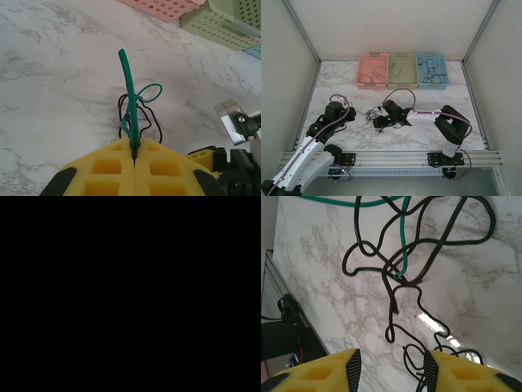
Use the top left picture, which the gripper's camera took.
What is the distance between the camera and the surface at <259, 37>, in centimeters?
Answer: 37.4 centimeters
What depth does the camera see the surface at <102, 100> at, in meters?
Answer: 0.266 meters
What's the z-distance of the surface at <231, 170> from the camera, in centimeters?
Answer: 18.1 centimeters
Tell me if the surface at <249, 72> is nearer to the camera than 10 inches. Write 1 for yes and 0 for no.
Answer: 0
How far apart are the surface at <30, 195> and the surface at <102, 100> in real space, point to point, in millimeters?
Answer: 141 millimeters
